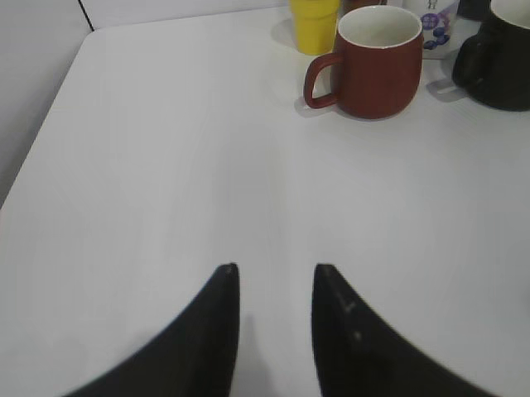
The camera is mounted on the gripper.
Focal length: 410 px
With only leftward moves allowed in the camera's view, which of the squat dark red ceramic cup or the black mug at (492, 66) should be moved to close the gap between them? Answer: the black mug
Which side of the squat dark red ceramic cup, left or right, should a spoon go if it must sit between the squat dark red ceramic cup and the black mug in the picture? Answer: right
